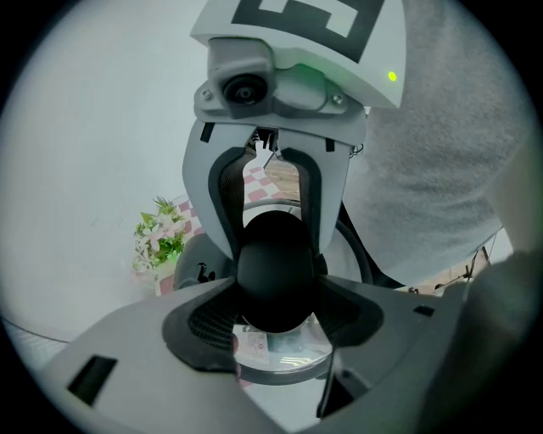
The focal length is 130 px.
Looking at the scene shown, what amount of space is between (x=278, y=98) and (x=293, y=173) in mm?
2045

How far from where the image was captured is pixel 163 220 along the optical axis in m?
0.29

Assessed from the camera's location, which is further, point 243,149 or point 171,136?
point 171,136

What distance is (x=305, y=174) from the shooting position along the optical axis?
0.323ft

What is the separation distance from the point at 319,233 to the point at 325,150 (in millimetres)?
69

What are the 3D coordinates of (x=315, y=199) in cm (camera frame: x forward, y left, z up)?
(10.0, -3.5, 1.2)

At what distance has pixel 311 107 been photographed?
0.200 ft

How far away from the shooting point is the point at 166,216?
0.30 metres

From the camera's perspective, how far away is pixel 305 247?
0.311 ft

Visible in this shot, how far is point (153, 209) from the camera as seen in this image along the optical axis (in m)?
0.47

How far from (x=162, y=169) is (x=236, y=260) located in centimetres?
69.7

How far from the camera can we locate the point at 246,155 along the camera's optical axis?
9.4 cm

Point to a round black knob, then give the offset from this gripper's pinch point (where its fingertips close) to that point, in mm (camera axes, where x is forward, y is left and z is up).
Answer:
[276, 266], offset (-24, 5, 16)

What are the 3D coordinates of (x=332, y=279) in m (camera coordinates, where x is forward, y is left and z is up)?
(0.076, -0.040, -0.044)

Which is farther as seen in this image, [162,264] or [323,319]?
[162,264]

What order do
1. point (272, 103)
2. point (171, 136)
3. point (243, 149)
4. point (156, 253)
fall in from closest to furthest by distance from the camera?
point (272, 103)
point (243, 149)
point (156, 253)
point (171, 136)

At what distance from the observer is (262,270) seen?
0.08 metres

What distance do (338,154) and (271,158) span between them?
2.42m
